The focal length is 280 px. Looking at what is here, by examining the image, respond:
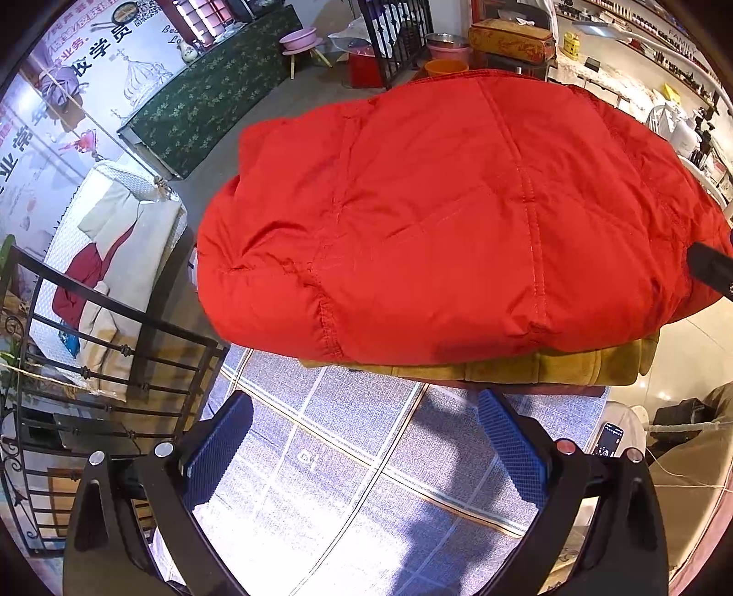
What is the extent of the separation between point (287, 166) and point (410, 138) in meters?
0.098

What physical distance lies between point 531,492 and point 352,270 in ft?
0.467

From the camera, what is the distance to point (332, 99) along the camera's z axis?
1.626 m

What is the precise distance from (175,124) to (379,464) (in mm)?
2484

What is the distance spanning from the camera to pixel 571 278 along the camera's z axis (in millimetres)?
128

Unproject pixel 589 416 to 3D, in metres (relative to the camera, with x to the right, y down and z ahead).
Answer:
(0.334, 0.159, 0.297)

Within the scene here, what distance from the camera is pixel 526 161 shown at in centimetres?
13.8

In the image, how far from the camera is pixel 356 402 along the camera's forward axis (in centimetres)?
42.8

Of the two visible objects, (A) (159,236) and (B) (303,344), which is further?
(A) (159,236)

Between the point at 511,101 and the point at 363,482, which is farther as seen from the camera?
the point at 363,482

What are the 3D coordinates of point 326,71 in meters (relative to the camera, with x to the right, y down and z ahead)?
(-0.334, -2.124, 1.859)

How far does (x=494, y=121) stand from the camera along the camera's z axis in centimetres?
15.1

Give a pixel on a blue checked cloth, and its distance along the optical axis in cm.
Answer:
(348, 440), 41.3 cm

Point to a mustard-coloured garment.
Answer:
[550,367]

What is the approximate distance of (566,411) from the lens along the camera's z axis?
1.016 feet

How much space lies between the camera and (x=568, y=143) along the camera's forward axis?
0.130 meters

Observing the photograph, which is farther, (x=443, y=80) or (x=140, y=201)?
(x=140, y=201)

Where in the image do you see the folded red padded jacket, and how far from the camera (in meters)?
(458, 220), 0.149 meters

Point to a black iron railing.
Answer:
(115, 362)

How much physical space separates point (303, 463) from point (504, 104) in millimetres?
539

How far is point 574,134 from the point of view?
0.130 metres
